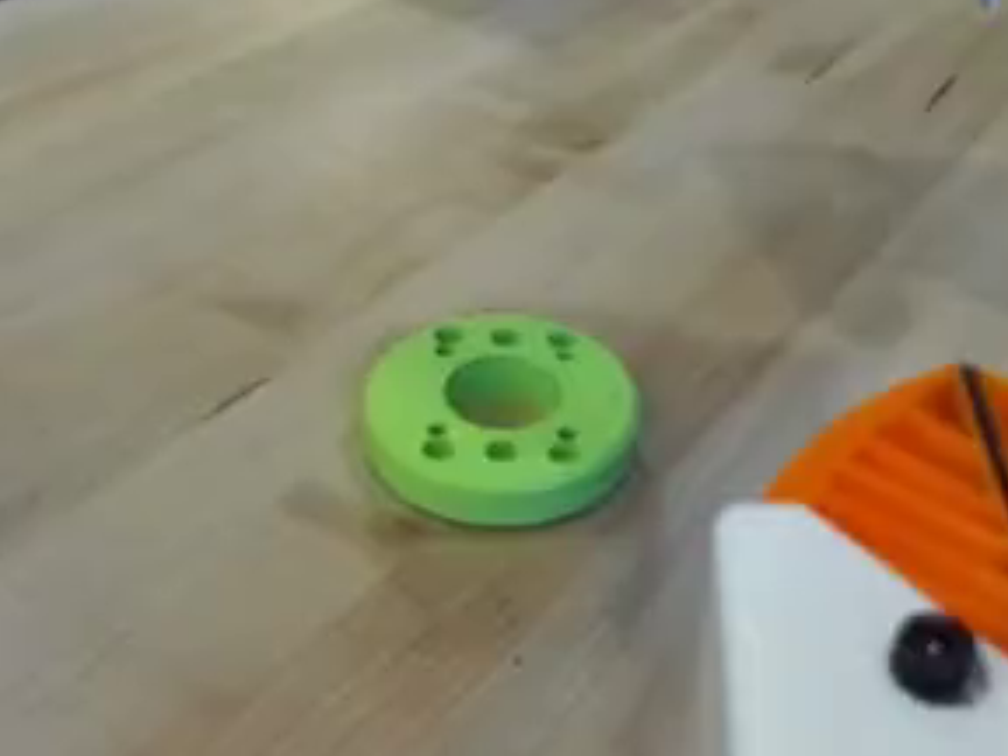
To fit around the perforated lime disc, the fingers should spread 86 millimetres.
